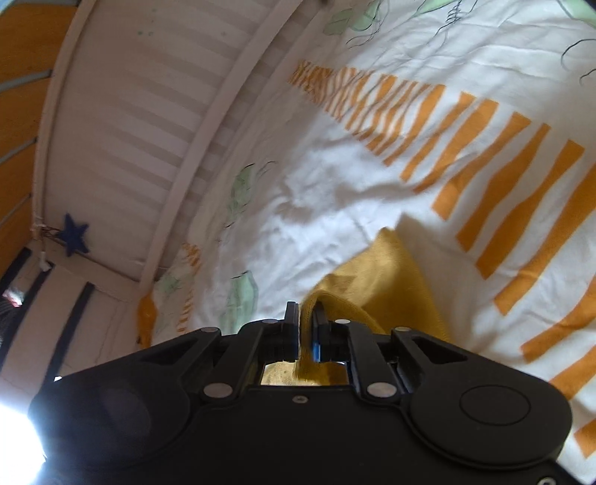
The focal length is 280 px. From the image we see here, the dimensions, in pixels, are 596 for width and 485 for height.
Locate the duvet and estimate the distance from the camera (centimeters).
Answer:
(335, 187), 31.9 centimeters

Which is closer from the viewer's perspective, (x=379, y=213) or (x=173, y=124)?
(x=379, y=213)

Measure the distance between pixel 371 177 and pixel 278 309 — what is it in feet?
0.585

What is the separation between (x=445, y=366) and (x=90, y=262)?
1673 millimetres

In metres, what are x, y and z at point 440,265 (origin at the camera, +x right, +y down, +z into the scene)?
(0.084, 0.013, 0.154)

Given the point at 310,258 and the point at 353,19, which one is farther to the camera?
the point at 353,19

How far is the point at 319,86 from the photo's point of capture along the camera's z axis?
564 mm

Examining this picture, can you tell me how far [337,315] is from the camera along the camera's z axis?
0.437ft

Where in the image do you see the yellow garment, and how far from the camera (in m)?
(387,280), 0.180 m

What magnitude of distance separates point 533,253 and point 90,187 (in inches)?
57.64

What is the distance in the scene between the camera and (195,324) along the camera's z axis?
730 millimetres

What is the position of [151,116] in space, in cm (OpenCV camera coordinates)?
(-59.5, -50.5, 89.9)

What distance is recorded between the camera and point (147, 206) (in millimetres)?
1126

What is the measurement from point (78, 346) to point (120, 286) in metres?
0.440

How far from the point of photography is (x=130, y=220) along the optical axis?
3.769 ft

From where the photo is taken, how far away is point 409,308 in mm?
156

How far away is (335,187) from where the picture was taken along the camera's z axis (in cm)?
31.6

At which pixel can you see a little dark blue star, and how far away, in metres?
[74,233], 1.097 metres

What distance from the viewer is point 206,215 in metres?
1.072

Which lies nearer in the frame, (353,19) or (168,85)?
(353,19)
